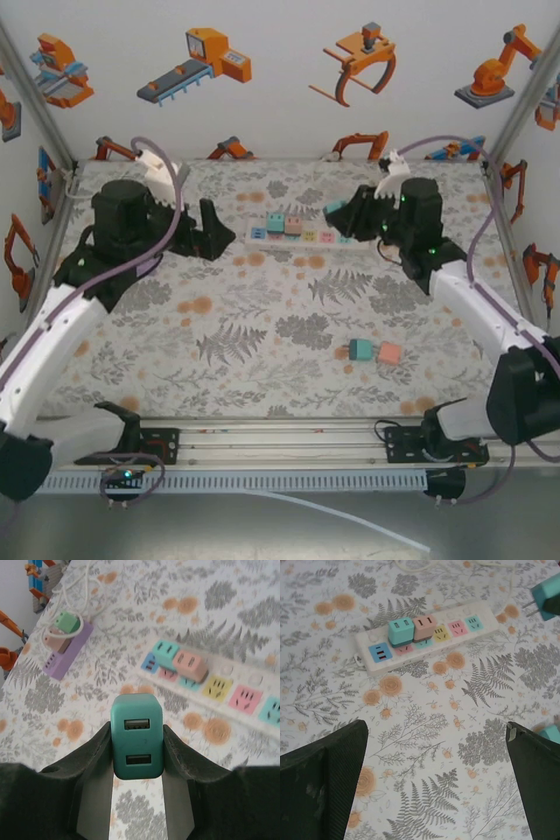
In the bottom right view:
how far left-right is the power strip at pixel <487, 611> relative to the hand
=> 11.2cm to the right
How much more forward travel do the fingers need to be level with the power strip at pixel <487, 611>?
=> 39.7cm
